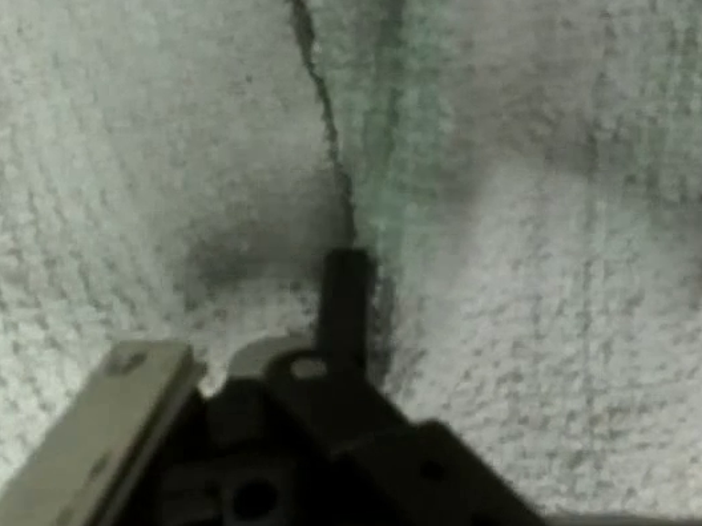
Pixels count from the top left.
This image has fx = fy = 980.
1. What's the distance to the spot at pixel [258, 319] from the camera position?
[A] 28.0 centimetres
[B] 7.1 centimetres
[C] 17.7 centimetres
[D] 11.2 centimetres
C
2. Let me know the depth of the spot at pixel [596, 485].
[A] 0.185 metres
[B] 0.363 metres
A
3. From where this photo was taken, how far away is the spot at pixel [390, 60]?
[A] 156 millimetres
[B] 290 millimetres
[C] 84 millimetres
A
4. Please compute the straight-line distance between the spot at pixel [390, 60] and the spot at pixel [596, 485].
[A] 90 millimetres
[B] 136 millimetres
A
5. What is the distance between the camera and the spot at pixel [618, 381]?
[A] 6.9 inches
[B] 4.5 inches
A
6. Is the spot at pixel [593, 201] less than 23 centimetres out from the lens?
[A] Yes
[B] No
A
